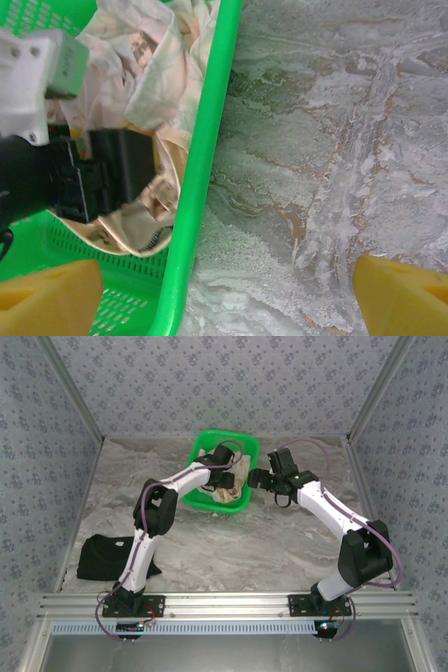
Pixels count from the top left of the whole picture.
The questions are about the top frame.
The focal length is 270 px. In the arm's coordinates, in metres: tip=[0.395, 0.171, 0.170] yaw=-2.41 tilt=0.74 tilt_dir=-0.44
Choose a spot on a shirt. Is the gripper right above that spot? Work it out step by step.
Shirt: at (150, 63)
Spot straight below the gripper: (286, 247)
Gap right in the image: about -0.097 m
Gap up in the image: about 0.156 m
Image right, in the arm's axes = (cos(yaw), sin(yaw)) = (cos(-2.41), sin(-2.41)) = (-0.744, -0.668)
Image up, in the arm's axes = (-sin(yaw), cos(yaw)) = (0.668, -0.744)
Move = gap right * image right + gap up * image up = -0.097 * (-0.744, -0.668) + 0.156 * (0.668, -0.744) = (0.176, -0.051) m
Goal = tip + move = (0.395, 0.171) + (0.176, -0.051) = (0.571, 0.120) m
Length of the move = sqrt(0.176^2 + (-0.051)^2) = 0.183 m
Lined up (within 0.02 m)? 0.183 >= 0.02, so no
